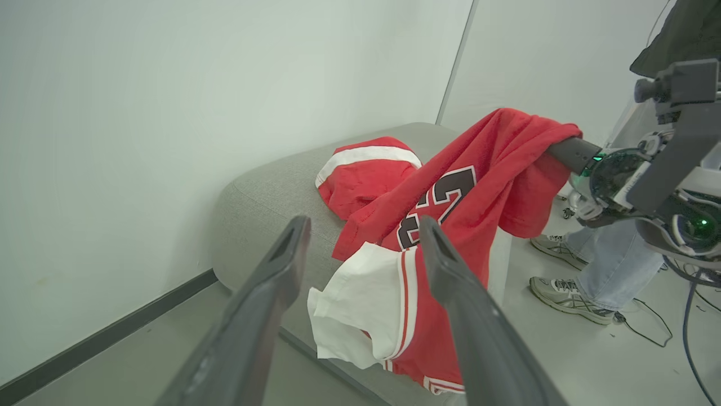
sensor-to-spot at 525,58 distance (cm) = 144
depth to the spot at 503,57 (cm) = 147
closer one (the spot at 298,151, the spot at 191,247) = spot at 191,247
